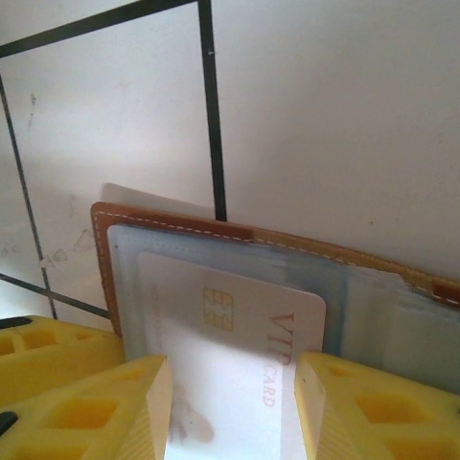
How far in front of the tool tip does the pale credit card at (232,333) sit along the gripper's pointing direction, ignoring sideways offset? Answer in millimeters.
13 mm ahead.
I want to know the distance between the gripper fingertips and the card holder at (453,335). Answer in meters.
Distance is 0.049 m.
